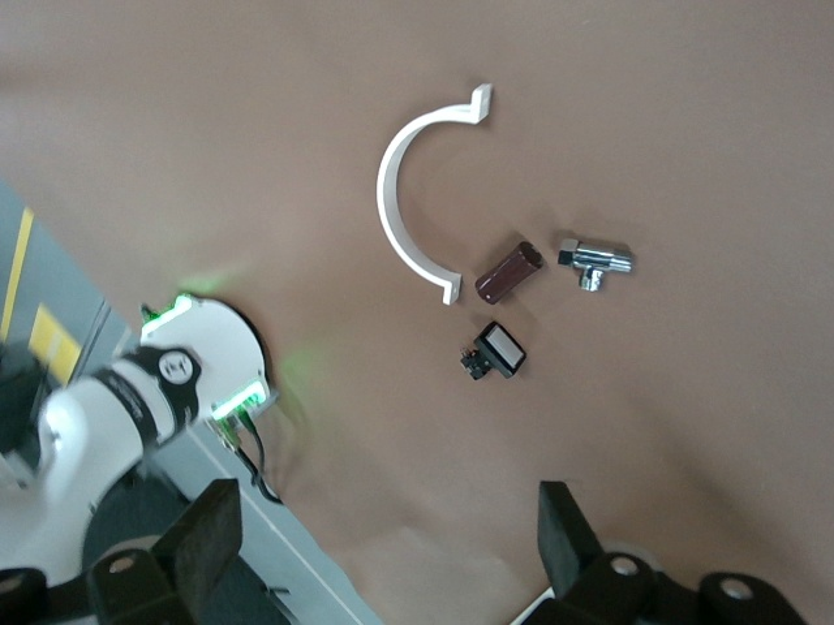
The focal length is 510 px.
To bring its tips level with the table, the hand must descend 13 inches.
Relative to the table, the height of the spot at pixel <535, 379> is 0 inches.
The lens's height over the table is 17 inches.
